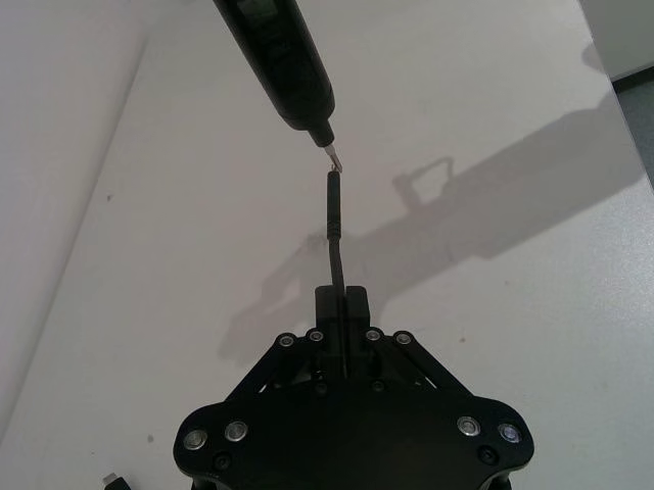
Q1. Guess how far point (464,326) is from the lens. Answer in a sentence.
A1. I'd estimate 9.2 inches.

Q2. From the camera's point of view, how much farther is point (226,198) than point (211,304)? Answer in a sentence.
A2. Point (226,198) is 2.3 inches farther back.

Q3. Tell me the distance from the viewpoint to point (400,167). Answer in a sentence.
A3. It's roughly 12.3 inches from the lens.

Q4. Checking: how far is point (183,369) from my camera right now? Tell me briefly.
A4. About 12.3 inches.

Q5. Would point (414,433) be more than 2 inches from the camera in this shot? Answer yes or no.
A5. yes

Q6. From where this photo was taken, how far away is point (513,25)? Tell me briefly.
A6. Looks like 13.4 inches.

